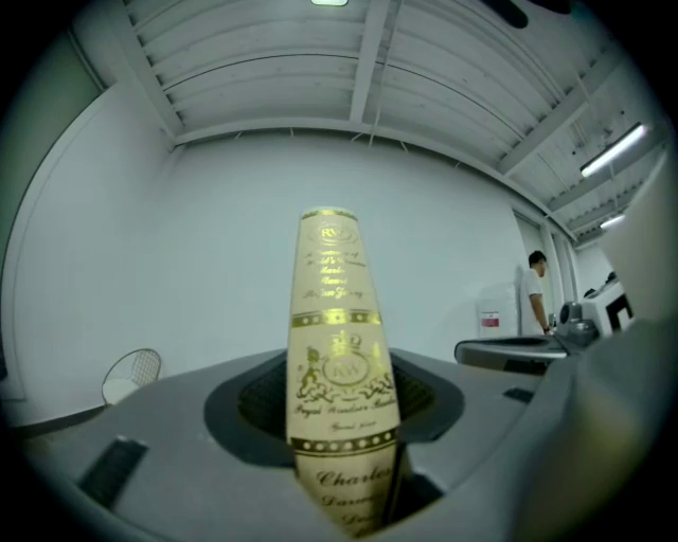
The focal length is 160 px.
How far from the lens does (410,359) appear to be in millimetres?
83

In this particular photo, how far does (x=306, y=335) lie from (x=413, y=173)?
172.5 cm

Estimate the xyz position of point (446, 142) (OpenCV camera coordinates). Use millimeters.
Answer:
(1162, -1408, 1265)

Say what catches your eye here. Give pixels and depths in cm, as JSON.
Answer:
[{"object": "book", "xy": [340, 348], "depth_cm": 7.6}]

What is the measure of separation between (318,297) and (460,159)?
7.519 feet

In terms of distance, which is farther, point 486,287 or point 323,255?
point 486,287

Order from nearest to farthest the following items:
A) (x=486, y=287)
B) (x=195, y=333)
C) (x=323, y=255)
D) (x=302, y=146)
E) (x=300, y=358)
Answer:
(x=300, y=358) → (x=323, y=255) → (x=195, y=333) → (x=486, y=287) → (x=302, y=146)

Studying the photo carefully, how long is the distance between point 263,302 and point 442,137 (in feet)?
7.556

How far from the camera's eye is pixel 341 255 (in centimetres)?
10.8

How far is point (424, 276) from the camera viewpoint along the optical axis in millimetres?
1026

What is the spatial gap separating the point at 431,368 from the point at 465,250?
1.491 m

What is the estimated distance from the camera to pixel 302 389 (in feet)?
0.229

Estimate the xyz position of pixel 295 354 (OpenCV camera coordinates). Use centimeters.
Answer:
(-2.4, 4.5, 7.9)

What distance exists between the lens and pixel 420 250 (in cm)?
107.8

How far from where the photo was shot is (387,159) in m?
1.319

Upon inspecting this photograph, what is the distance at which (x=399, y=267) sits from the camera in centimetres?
102.3

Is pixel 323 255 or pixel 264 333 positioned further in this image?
pixel 264 333

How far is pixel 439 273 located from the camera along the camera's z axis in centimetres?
104.7
